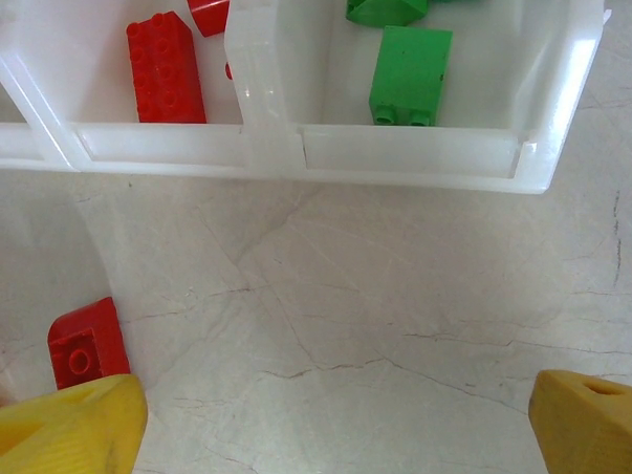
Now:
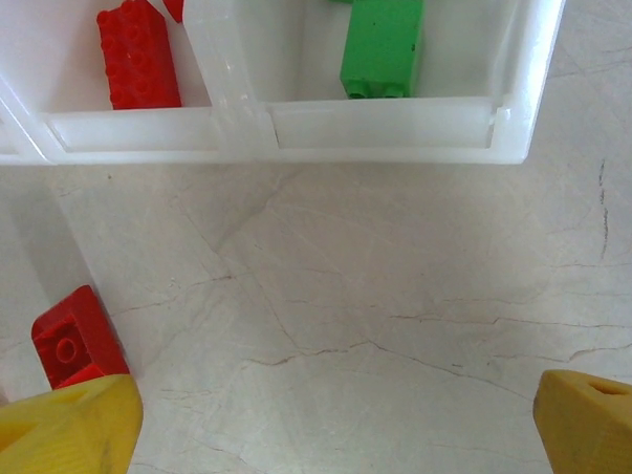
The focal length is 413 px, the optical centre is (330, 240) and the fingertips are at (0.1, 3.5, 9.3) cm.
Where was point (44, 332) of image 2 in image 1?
[60, 340]
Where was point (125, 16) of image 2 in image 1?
[155, 29]
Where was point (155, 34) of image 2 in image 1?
[184, 48]
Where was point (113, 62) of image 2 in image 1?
[141, 74]
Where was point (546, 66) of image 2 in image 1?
[574, 107]
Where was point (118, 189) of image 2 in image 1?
[139, 197]
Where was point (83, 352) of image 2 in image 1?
[96, 368]
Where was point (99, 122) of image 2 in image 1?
[126, 133]
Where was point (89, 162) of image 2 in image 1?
[113, 170]
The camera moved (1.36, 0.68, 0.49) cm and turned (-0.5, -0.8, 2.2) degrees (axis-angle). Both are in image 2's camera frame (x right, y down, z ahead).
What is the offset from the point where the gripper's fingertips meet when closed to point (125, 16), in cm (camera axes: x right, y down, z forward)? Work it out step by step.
In image 1: (155, 29)
Lens distortion: small
Without the rotation = (155, 29) rotated by (0.5, 0.8, -2.2) degrees = (153, 32)
Shift in x = 153 - 125 = 28 px
Pixels from centre = 153 - 330 = -177 px
Depth = (focal length * move right - pixels from centre * move ahead) / shift = (413 * 1.36 - (-177) * 0.49) / 28 = (561.68 - (-86.73)) / 28 = 648.41 / 28 = 23.2 cm
Right of the camera ≈ -11.7 cm
Down from the camera ≈ -12.8 cm
From the fingertips = (right, down, depth) - fingertips = (-11.7, -12.8, 23.2) - (0.1, 3.5, 9.3) = (-11.8, -16.3, 13.9) cm
If I closed now, would that point be between the fingertips? no
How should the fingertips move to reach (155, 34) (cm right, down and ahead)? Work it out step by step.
In image 1: (184, 48)
Lens distortion: small
Without the rotation = (184, 48) rotated by (0.5, 0.8, -2.2) degrees = (183, 50)
Shift in x = 183 - 155 = 28 px
Pixels from centre = 183 - 330 = -147 px
Depth = (focal length * move right - pixels from centre * move ahead) / shift = (413 * 1.36 - (-147) * 0.49) / 28 = (561.68 - (-72.03)) / 28 = 633.71 / 28 = 22.6 cm
Right of the camera ≈ -9.7 cm
Down from the camera ≈ -11.4 cm
From the fingertips = (right, down, depth) - fingertips = (-9.7, -11.4, 22.6) - (0.1, 3.5, 9.3) = (-9.8, -14.9, 13.3) cm
If I closed now, would that point be between the fingertips? no
